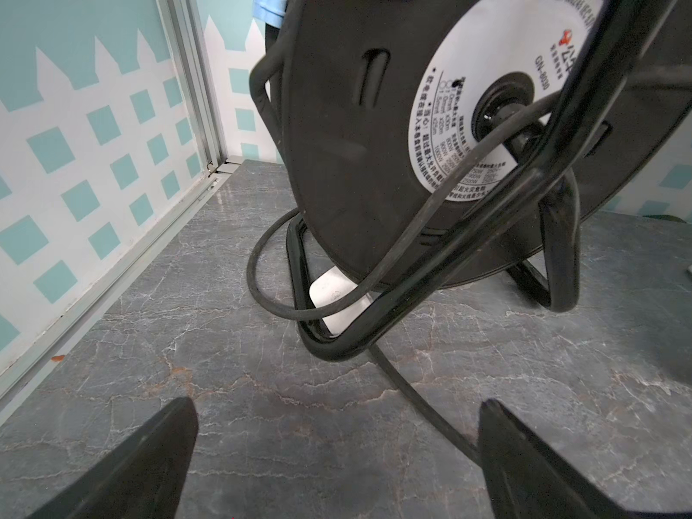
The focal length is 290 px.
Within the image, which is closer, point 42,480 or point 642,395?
point 42,480

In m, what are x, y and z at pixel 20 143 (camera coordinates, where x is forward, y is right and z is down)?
(0.221, -0.265, -0.088)

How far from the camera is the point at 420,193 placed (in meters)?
0.176

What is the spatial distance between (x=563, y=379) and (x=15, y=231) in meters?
0.451

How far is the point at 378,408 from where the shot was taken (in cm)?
20.1

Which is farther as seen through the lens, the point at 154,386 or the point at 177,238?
the point at 177,238

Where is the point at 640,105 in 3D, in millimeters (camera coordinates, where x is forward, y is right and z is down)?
(170, 167, -82)

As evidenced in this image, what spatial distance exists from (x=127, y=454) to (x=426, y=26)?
0.165 m

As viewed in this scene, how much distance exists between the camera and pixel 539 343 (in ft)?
0.812

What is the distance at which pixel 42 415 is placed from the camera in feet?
0.587

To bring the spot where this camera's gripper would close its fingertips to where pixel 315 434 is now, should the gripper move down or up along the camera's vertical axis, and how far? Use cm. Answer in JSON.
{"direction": "down", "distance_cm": 5.6}

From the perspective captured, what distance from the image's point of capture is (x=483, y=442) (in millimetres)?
95

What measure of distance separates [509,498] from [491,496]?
0.014 m

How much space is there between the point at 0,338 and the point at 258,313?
0.698 ft

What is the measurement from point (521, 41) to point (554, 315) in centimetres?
22.1

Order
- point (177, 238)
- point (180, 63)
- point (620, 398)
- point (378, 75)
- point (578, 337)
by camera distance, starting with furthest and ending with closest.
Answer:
1. point (180, 63)
2. point (177, 238)
3. point (578, 337)
4. point (620, 398)
5. point (378, 75)

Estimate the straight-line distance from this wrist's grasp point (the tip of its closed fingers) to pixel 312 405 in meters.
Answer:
0.113

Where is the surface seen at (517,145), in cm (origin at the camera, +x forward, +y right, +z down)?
(14.3, 8.2, -5.2)

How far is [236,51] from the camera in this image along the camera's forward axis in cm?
38.4

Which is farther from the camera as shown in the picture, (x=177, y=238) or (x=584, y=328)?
(x=177, y=238)

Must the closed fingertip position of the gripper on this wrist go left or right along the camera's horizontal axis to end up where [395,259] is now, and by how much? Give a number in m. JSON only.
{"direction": "right", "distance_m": 0.034}

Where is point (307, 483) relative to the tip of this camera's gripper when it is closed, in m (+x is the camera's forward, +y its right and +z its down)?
(0.073, -0.018, 0.073)

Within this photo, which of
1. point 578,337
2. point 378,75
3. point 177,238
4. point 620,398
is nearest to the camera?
point 378,75

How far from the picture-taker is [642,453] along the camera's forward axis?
0.196 metres

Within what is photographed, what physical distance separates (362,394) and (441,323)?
0.093 meters

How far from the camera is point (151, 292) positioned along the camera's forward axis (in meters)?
0.251

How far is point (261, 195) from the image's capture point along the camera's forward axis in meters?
0.369
